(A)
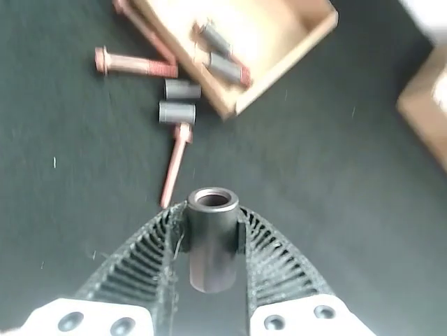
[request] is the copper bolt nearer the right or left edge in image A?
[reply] left
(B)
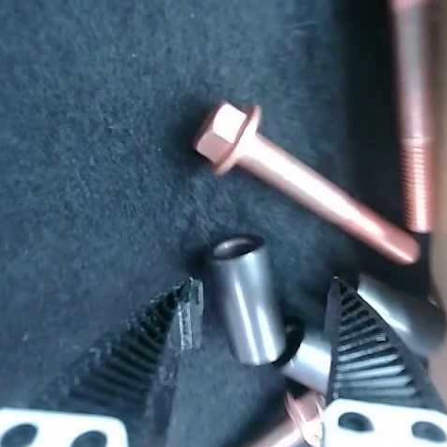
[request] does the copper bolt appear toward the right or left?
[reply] right
